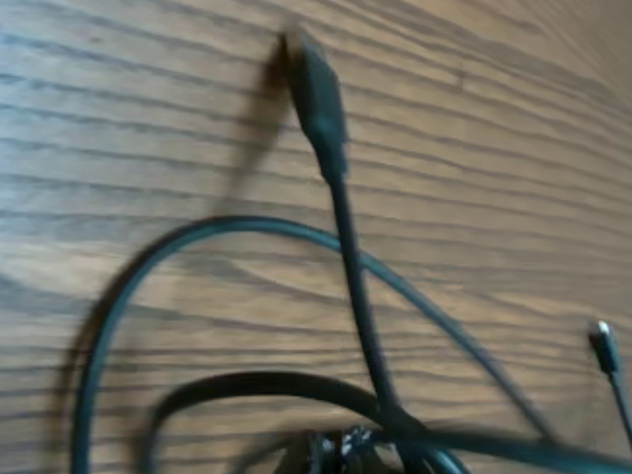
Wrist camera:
Would the left-right distance between the black plug at (310, 74) and the small plug at (599, 329) start shrinking if the black plug at (310, 74) rolled toward the left of the picture?
no
Gripper shoves the small plug at (599, 329) sideways, camera view: which way does it go, right or left?
right
